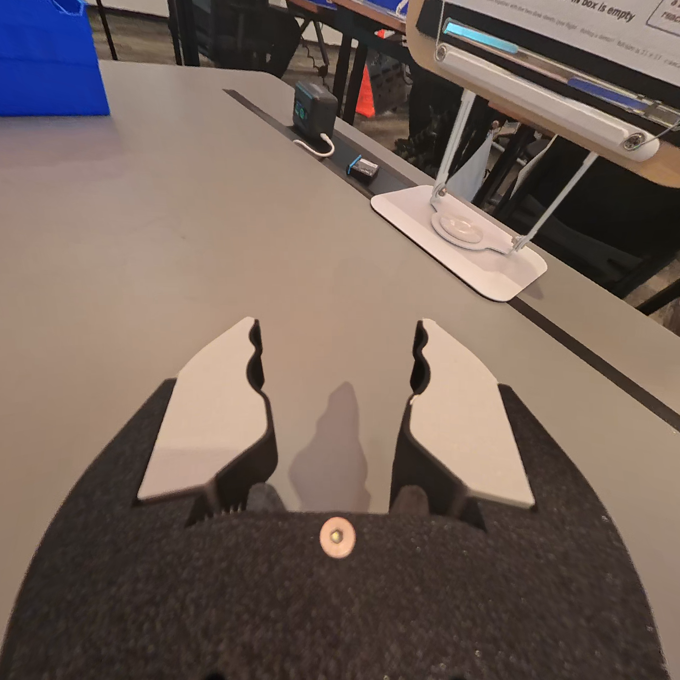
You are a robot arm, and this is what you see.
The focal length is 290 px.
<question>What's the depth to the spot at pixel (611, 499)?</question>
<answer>8.2 inches</answer>
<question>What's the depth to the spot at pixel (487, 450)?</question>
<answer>2.7 inches</answer>
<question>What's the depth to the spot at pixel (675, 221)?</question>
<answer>29.8 inches</answer>
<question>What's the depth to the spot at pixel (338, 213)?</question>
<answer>14.2 inches</answer>
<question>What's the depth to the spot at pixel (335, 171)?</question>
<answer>16.9 inches</answer>
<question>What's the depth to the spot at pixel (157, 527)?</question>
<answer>2.1 inches</answer>
